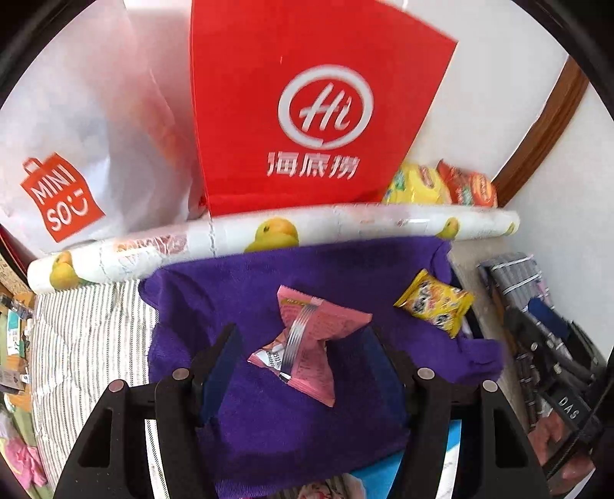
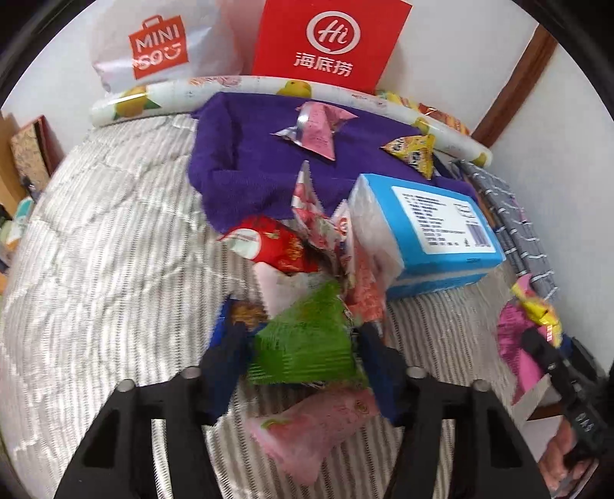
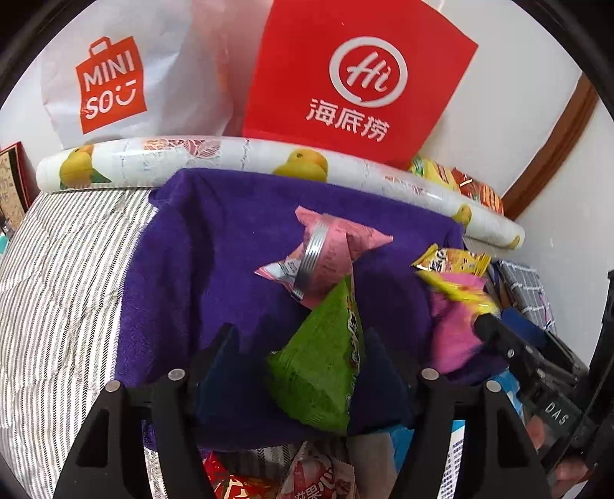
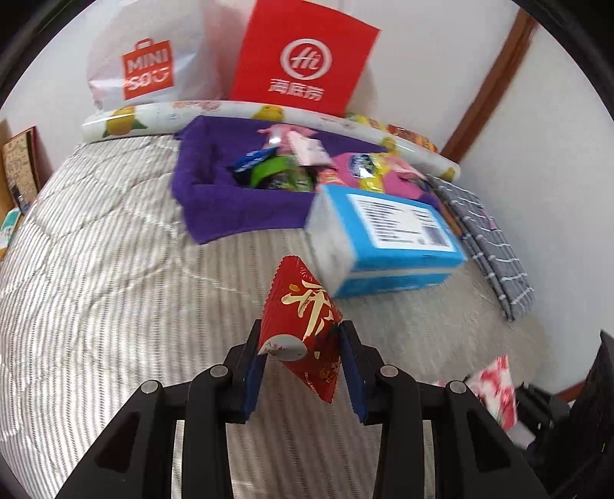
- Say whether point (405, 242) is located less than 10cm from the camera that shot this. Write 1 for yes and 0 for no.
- 0
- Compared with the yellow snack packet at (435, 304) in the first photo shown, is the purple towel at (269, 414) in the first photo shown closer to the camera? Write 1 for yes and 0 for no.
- 1
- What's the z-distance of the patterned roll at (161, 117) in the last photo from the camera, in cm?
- 25.6cm
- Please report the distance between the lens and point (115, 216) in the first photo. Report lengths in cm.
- 16.8cm
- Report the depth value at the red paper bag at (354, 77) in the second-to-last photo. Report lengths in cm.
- 17.8cm
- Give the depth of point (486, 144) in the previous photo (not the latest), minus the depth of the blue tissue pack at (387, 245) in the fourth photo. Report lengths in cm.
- 16.9cm
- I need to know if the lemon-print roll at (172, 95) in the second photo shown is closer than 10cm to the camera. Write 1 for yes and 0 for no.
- 0
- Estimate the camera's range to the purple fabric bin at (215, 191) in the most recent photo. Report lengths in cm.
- 18.2cm
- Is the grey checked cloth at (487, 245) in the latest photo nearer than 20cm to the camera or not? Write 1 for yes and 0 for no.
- 0
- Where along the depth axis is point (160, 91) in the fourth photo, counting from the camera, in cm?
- 24.1cm
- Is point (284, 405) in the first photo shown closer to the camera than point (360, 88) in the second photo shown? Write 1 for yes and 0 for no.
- 1
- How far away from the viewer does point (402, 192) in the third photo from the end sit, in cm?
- 16.6cm
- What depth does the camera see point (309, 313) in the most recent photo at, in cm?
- 10.0cm
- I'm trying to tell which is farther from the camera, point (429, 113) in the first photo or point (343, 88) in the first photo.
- Point (429, 113) in the first photo
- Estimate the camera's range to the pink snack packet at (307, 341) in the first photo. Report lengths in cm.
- 15.9cm
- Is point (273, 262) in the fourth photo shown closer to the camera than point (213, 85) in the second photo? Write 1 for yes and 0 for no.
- 1
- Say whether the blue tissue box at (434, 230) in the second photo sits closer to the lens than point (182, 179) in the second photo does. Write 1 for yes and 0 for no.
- 1
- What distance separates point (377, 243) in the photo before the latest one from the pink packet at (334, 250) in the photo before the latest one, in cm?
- 4.1cm
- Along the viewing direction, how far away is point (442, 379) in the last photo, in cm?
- 17.9cm
